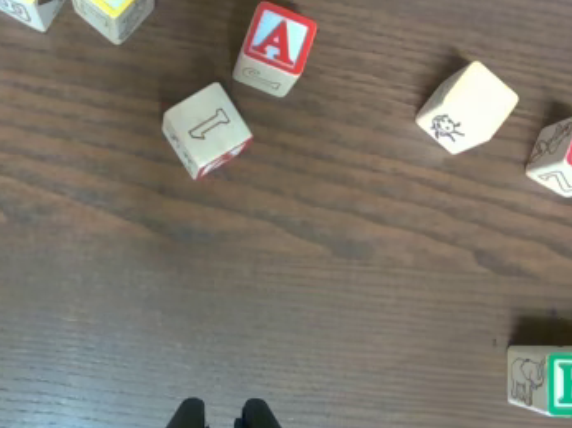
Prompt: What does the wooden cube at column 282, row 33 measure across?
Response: 3.0 cm

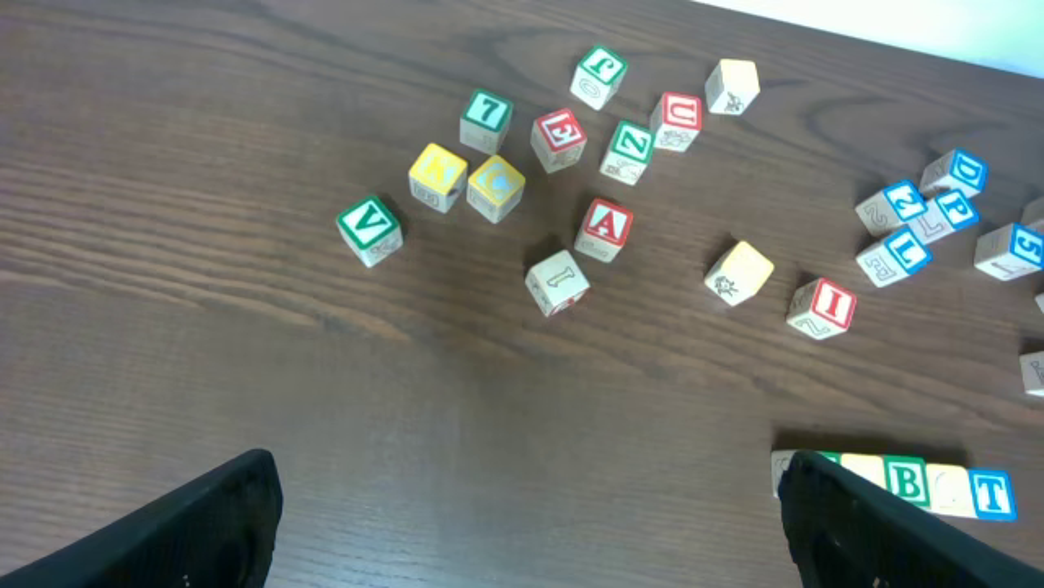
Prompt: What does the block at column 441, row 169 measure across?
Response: 3.5 cm

